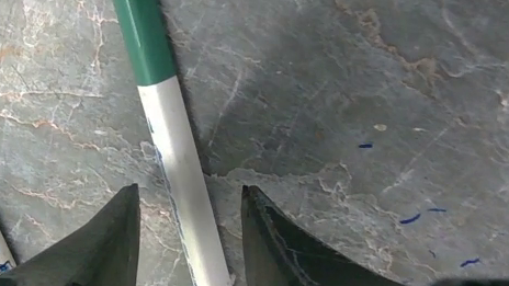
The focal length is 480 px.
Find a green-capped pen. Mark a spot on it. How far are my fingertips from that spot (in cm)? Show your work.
Where the fingertips would meet: pixel (191, 195), depth ≈ 15.0 cm
Green-capped pen: pixel (172, 152), depth ≈ 14.8 cm
Forward = object depth − fingertip depth = 14.8 − 15.0 = -0.2 cm
Right of the fingertips ≈ -0.6 cm
Down from the fingertips ≈ -1.3 cm
Distance = √(forward² + right² + down²) = √((-0.2)² + (-0.6)² + (-1.3)²) = 1.4 cm
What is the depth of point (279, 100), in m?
0.150
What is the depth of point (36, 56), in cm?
15.1
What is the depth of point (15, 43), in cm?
15.0
